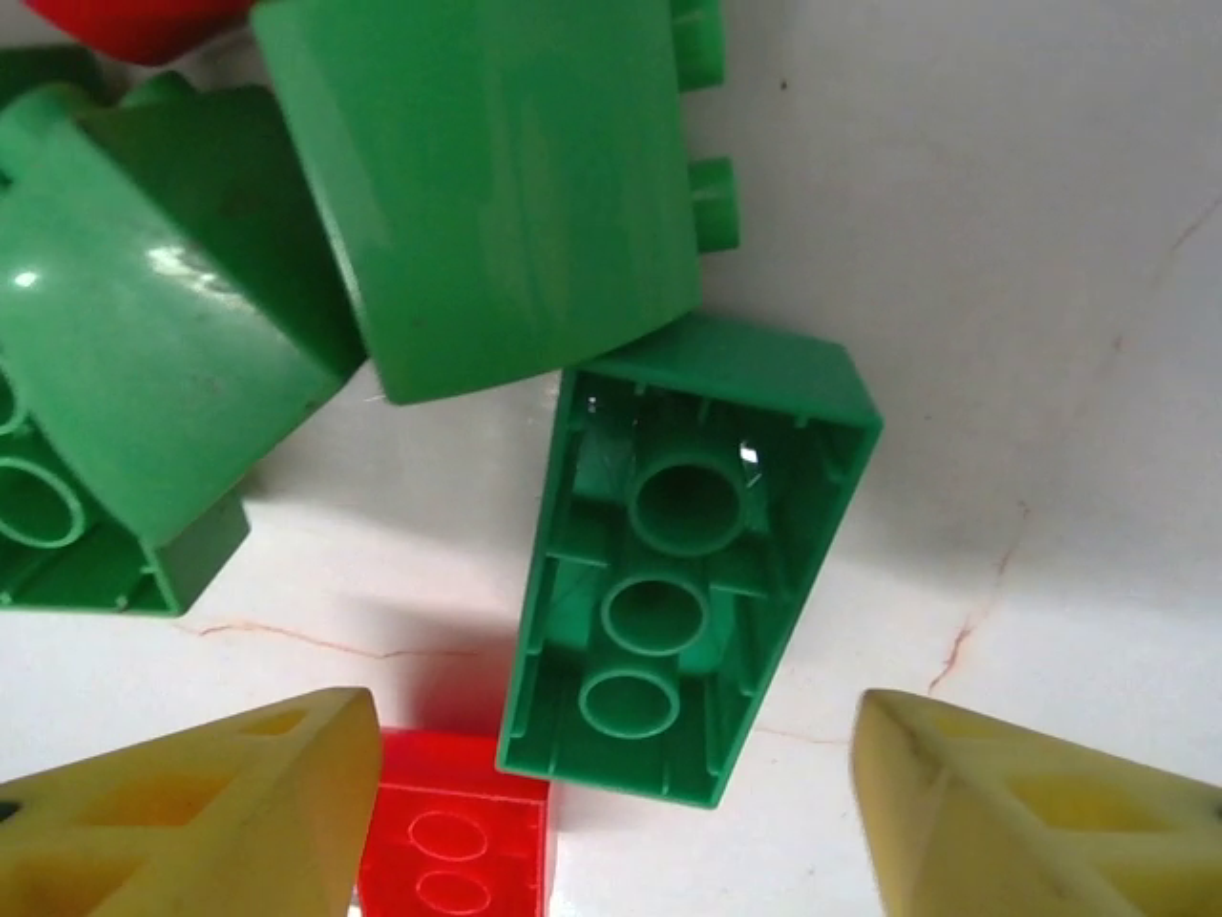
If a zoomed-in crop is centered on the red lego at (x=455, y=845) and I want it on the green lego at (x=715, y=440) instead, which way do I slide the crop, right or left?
right
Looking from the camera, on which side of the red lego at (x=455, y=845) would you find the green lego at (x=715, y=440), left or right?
right
